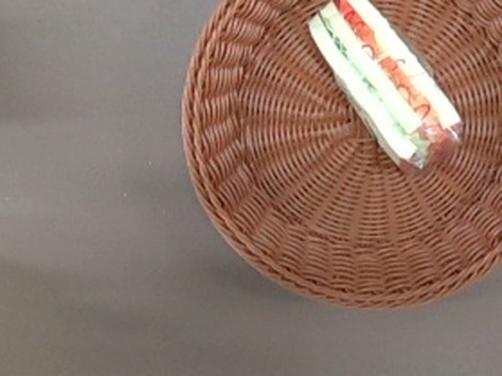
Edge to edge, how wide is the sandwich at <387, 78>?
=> about 5.3 cm
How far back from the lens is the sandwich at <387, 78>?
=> about 47.6 cm
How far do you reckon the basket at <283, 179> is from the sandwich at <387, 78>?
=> about 14.7 cm
